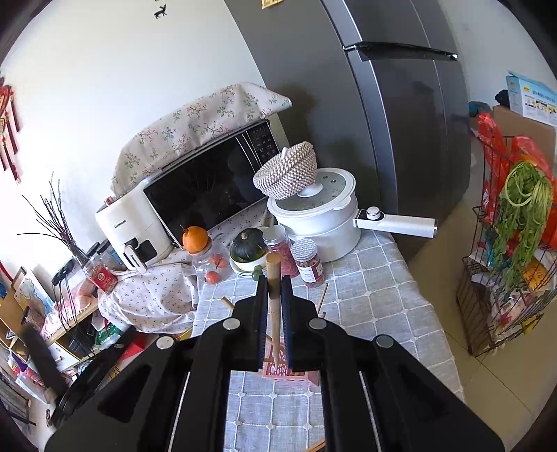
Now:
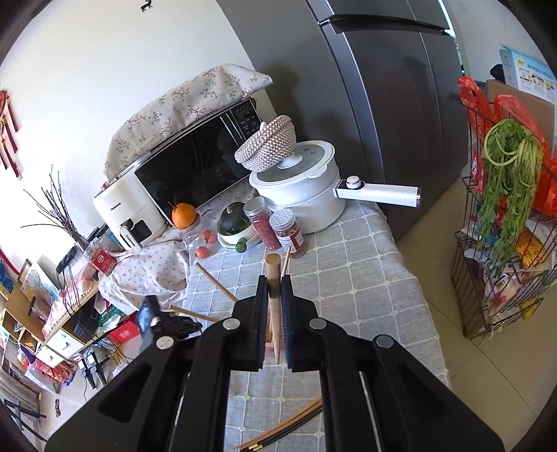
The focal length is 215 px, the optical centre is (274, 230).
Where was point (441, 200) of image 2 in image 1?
[444, 224]
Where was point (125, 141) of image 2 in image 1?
[135, 156]
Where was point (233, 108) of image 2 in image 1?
[249, 129]
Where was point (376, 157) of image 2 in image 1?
[392, 186]
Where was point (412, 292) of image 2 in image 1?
[429, 318]
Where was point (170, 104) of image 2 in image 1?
[185, 120]
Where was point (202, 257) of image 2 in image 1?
[212, 282]
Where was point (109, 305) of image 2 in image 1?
[107, 323]
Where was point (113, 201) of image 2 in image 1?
[117, 218]
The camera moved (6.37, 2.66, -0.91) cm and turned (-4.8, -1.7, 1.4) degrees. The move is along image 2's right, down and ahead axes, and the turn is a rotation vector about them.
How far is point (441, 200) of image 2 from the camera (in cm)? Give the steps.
Match in image 1: (444, 224)
Lens distortion: too large to triangulate
Estimated depth ≈ 80.5 cm
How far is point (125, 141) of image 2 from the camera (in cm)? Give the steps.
Match in image 1: (135, 156)
Lens distortion: too large to triangulate
Estimated depth ≈ 48.5 cm
